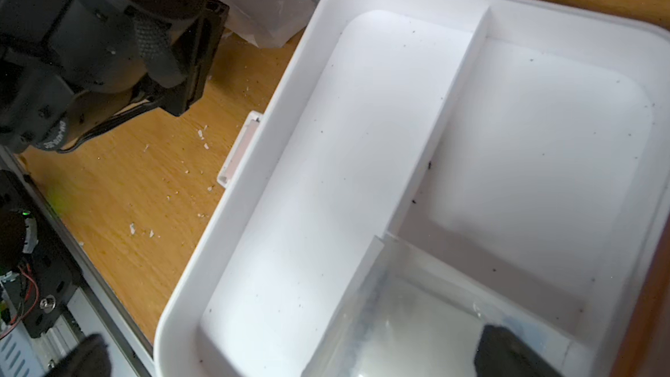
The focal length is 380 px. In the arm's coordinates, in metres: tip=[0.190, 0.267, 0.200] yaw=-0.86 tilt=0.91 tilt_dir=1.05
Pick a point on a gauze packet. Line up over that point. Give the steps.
Gauze packet: at (386, 357)
Where the gripper would land: (361, 329)
Offset right in the image ≈ 0.009 m
Offset up in the image ≈ -0.010 m
Image right, in the arm's axes = (cos(yaw), sin(yaw)) = (cos(-0.86), sin(-0.86)) = (0.652, -0.758)
Image up, in the arm's axes = (-sin(yaw), cos(yaw)) = (0.758, 0.652)
Move = offset right * image right + offset up * image up = 0.009 * (0.652, -0.758) + (-0.010) * (0.758, 0.652) = (-0.002, -0.013) m
New position = tip + move = (0.190, 0.267) + (-0.002, -0.013) = (0.188, 0.254) m
Distance to move = sqrt((-0.002)^2 + (-0.013)^2) = 0.013 m
Lined up to begin with (within 0.02 m)? 0.013 < 0.02, so yes
